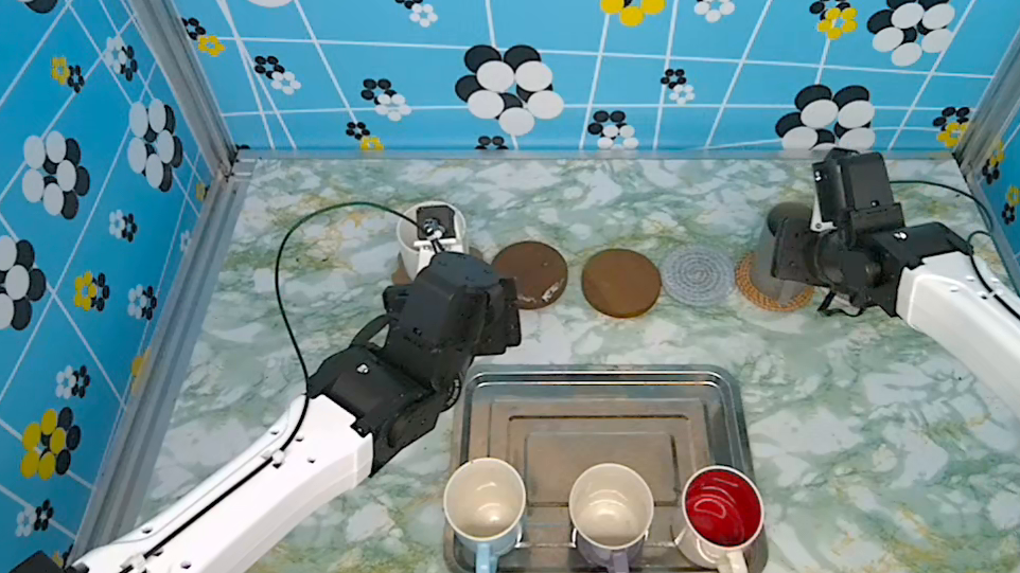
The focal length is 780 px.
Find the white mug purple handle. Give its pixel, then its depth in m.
(611, 507), 0.870 m
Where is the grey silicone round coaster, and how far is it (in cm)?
(696, 275), 107.5 cm
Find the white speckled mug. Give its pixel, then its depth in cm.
(423, 231), 67.3 cm
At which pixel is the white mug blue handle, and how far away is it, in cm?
(485, 502), 86.9 cm
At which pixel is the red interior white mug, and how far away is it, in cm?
(723, 507), 85.9 cm
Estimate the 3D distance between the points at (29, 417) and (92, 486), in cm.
15.9
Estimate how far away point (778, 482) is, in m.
0.899
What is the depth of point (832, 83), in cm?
116.7
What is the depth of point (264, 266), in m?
1.096
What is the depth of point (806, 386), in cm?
97.6
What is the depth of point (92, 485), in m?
0.945
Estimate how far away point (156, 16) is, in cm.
103.7
